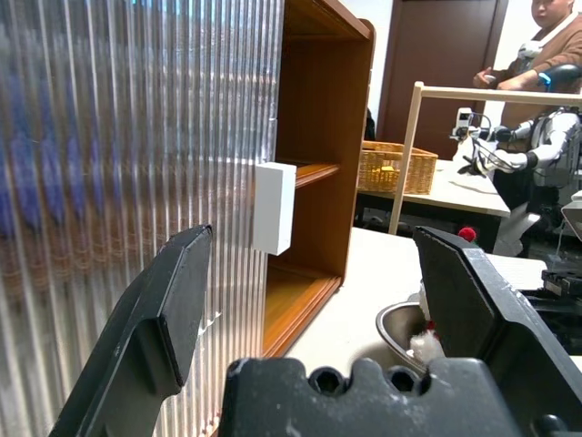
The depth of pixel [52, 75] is 0.100 m.
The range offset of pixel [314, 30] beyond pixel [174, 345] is 0.297 m.
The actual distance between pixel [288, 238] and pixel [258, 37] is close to 0.120 m.
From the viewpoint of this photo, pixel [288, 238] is 0.236 m away.
